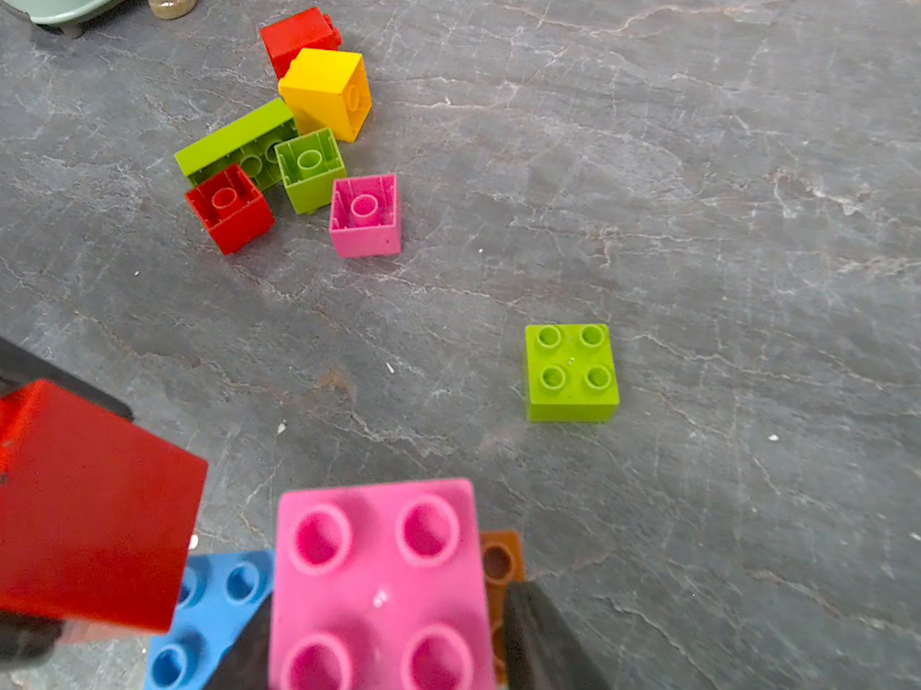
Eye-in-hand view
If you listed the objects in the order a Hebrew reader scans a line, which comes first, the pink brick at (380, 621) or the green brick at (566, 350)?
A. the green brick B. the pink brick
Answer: A. the green brick
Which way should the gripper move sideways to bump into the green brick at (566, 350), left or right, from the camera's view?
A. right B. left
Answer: A. right
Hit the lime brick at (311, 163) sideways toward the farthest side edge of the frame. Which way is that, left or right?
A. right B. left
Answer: A. right
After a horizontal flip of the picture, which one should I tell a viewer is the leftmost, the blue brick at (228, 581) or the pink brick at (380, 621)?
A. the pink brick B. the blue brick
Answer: A. the pink brick
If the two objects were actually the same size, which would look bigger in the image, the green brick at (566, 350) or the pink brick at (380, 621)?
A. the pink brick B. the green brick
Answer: A. the pink brick
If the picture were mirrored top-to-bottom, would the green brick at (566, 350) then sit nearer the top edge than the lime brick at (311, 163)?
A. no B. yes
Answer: B. yes
